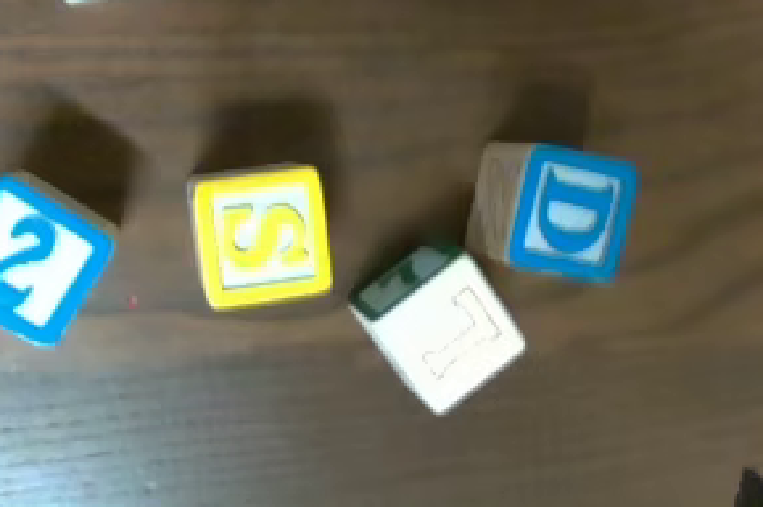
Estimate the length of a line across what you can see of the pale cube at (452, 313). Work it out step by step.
Actual size ≈ 3.1 cm
Opposite edges: (389, 360), (491, 285)
Apparent size = √((491 − 389)² + (360 − 285)²) = 127 px
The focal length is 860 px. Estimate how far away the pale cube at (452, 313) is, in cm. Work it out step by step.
Distance from the camera = focal length × actual size / apparent size = 860 × 3.1 / 127 = 21.0 cm
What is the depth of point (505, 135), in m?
0.24
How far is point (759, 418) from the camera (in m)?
0.27
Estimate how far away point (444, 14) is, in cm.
22.9
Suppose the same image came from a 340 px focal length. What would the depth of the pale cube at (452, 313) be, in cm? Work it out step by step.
Distance from the camera = focal length × actual size / apparent size = 340 × 3.1 / 127 = 8.3 cm
